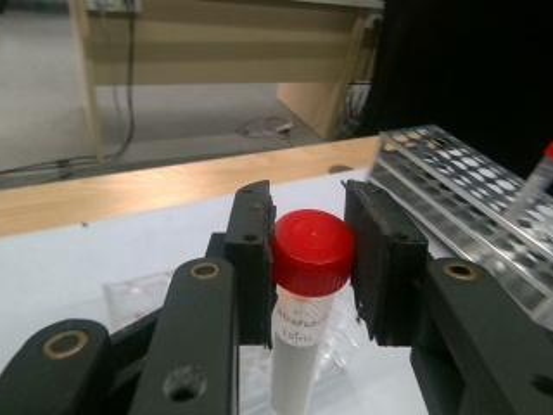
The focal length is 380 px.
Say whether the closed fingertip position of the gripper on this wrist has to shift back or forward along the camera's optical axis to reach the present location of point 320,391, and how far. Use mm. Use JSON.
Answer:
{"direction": "forward", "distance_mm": 157}

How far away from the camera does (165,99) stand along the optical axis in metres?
2.15

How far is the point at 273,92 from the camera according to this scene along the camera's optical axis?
2523 mm

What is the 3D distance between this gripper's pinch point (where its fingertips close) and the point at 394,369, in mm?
236

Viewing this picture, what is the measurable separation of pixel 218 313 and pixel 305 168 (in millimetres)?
487

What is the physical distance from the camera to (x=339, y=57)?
5.814 ft

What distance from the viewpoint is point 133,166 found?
1582 mm

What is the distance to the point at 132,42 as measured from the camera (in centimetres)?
131.0

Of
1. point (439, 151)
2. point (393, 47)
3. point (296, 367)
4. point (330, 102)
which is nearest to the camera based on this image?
point (296, 367)

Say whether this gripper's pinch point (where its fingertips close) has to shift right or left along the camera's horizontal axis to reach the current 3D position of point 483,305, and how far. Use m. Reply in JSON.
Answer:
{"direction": "right", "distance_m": 0.028}

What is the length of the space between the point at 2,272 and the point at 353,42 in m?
1.74

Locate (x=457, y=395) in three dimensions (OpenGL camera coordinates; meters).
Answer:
(0.032, -0.033, -0.066)

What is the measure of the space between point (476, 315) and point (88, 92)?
5.272 ft

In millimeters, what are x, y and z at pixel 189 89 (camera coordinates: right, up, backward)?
(-546, 740, -2333)

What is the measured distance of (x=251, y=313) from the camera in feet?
0.27

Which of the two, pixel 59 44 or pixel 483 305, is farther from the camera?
pixel 59 44

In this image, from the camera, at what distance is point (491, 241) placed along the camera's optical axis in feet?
1.23

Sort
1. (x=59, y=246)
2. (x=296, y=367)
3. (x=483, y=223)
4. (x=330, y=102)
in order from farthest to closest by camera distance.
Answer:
(x=330, y=102) > (x=483, y=223) > (x=59, y=246) > (x=296, y=367)

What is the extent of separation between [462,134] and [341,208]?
103.0cm

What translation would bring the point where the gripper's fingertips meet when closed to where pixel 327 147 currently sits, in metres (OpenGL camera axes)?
(0.073, 0.097, -0.490)

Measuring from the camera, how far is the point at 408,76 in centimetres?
145.7

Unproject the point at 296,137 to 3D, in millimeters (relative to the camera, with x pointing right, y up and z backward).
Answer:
(107, 382, -2053)

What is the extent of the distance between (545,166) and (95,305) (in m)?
0.42

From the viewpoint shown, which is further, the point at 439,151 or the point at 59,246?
the point at 439,151

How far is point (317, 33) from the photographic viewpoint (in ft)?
5.41

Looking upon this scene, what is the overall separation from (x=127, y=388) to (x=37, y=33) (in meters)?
3.36

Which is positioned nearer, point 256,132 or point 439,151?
point 439,151
